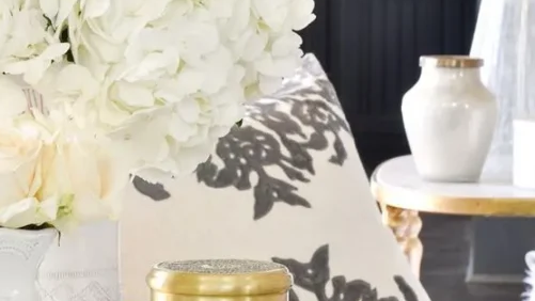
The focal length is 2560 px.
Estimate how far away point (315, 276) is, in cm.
224.1
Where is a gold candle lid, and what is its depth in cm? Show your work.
Pixel: (219, 289)
Endpoints: (148, 286), (289, 289)
Apparent size = sqrt((289 - 148)^2 + (289 - 286)^2) = 141 px
Real size ≈ 9.2 cm
Distance from the camera = focal length * real size / apparent size = 2560 * 9.2 / 141 = 167.0 cm
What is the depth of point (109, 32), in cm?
164.9
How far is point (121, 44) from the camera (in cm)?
165.2
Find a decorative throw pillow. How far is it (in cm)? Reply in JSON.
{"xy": [311, 236], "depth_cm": 225.4}
